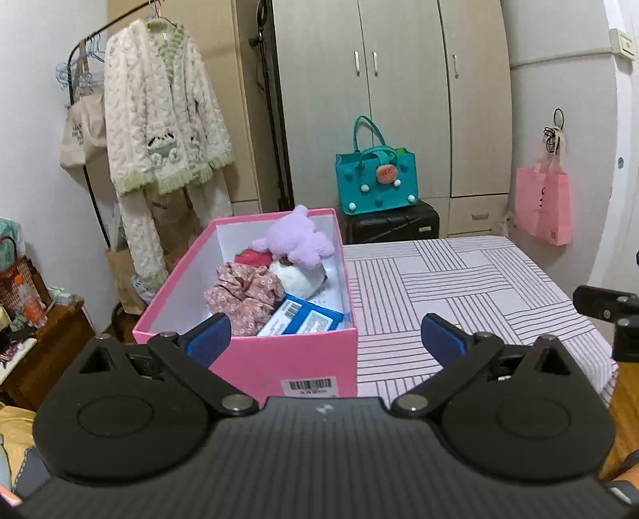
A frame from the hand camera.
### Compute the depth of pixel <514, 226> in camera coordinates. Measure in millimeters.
1189

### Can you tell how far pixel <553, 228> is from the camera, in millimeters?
837

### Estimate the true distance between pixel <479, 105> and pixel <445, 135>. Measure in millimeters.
226

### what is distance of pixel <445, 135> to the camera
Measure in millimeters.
1131

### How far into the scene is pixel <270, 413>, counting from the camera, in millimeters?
56

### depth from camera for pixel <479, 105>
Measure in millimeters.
1067

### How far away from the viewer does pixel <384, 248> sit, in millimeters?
565

